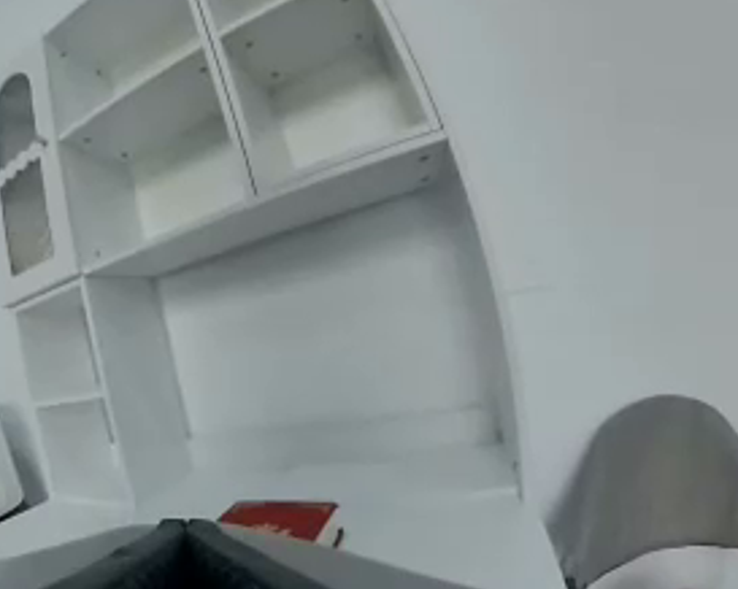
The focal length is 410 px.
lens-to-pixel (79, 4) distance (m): 0.68
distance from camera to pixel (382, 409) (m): 0.85
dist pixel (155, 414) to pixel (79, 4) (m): 1.01
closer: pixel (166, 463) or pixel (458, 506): pixel (458, 506)
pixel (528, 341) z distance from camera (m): 0.82
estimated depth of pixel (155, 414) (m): 0.80
